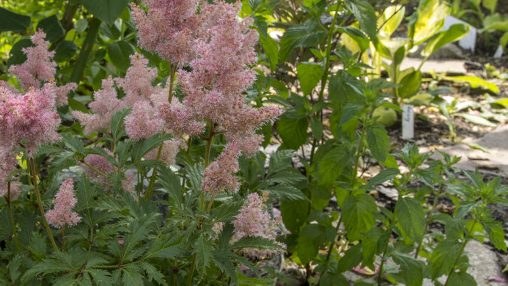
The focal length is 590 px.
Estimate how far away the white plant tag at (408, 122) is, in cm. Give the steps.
Endpoints: (408, 104), (407, 140)
Physical span: about 23.1 cm
Span in pixels = sqrt((408 - 407)^2 + (140 - 104)^2) = 36 px
Distance = focal length * physical span / span in pixels = 590 * 23.1 / 36 = 378.6 cm
